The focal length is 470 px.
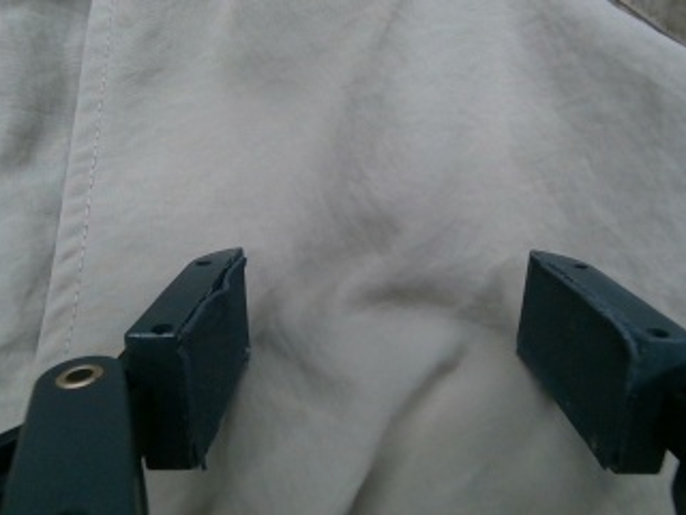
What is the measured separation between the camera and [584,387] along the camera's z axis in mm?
76

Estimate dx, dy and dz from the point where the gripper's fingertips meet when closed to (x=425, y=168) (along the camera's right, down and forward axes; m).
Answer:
(0.014, -0.031, 0.016)

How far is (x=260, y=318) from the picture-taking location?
98mm

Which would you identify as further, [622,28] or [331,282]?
[622,28]

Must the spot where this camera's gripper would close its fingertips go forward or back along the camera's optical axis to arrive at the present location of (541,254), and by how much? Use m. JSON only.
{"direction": "back", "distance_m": 0.020}

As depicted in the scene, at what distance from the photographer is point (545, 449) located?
8.5 centimetres

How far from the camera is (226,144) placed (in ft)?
0.443

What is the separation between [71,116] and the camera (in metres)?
0.137

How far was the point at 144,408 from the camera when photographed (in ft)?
0.222

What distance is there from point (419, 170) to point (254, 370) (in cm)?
7.0

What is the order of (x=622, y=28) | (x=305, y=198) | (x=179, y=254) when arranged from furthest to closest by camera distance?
(x=622, y=28)
(x=305, y=198)
(x=179, y=254)

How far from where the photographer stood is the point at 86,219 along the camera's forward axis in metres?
0.122

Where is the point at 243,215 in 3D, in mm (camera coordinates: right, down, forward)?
(-27, -11, 126)

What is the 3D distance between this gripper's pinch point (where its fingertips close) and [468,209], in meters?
0.033

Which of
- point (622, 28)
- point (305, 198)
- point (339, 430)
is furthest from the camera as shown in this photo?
point (622, 28)

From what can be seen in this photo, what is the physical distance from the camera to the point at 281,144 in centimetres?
13.5

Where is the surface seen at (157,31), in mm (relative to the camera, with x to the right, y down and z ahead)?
(-62, -75, 152)

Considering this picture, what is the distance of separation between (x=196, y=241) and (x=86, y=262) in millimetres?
31

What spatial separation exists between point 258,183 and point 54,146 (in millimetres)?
62

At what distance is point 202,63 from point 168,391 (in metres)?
0.116

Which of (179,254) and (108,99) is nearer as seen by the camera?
(179,254)

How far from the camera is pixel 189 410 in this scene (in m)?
0.068

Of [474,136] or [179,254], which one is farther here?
[474,136]

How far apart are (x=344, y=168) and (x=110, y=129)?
0.230ft

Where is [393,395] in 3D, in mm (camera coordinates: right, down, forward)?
(11, 31, 103)

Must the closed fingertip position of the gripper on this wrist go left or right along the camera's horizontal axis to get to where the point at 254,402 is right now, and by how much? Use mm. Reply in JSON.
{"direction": "left", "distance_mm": 26}

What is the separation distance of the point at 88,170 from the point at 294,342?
0.082 metres
